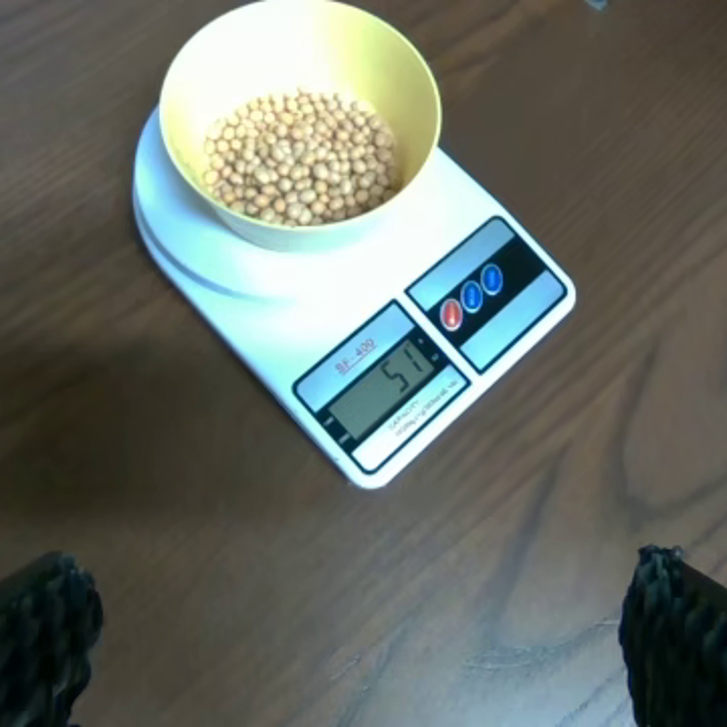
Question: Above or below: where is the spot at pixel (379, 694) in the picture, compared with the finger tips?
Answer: Below.

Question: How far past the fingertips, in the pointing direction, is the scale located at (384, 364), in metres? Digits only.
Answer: 0.212

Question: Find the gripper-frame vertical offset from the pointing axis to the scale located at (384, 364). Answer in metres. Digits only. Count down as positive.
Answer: 0.066

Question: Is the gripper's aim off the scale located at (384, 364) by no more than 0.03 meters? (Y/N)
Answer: N.

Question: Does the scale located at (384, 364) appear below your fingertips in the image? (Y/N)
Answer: N.

